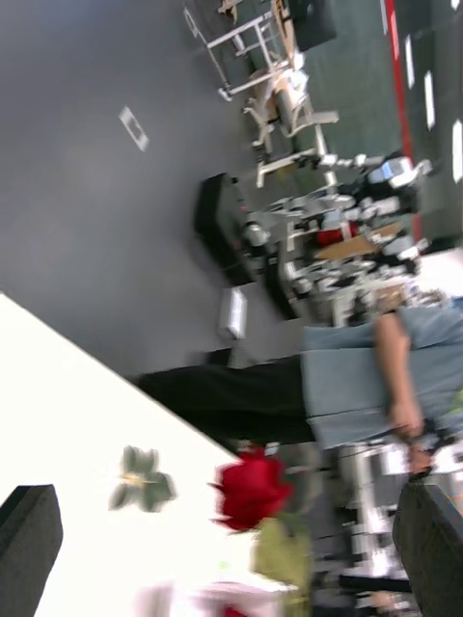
(1) For this image, determine the depth of the point at column 260, row 93. Use feet. No need to be exact.
Solution: around 14 feet
(2) Give me the direct distance from the point at column 260, row 93 to the point at column 157, row 138. Use feet. No need to be exact.
Solution: around 8 feet
(3) Could you estimate how far the point at column 112, row 294 is from the camera in feet? No need to be exact.
Solution: around 6 feet
